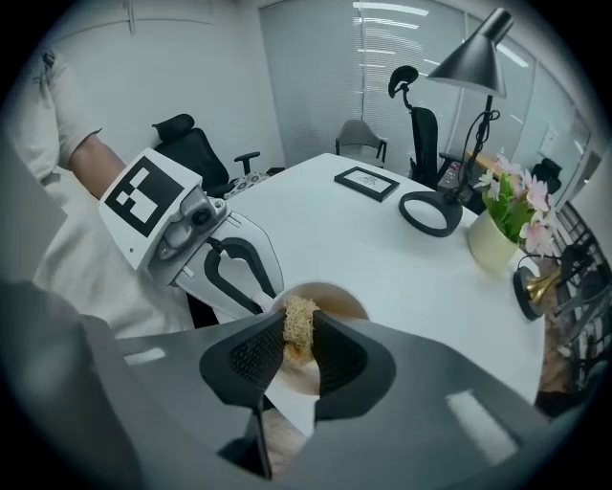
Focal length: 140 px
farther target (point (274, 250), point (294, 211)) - point (294, 211)
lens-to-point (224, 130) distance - 45 in
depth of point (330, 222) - 11 in
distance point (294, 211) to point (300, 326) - 10 in
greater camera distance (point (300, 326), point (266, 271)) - point (266, 271)
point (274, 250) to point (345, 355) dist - 8 in
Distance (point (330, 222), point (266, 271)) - 7 in
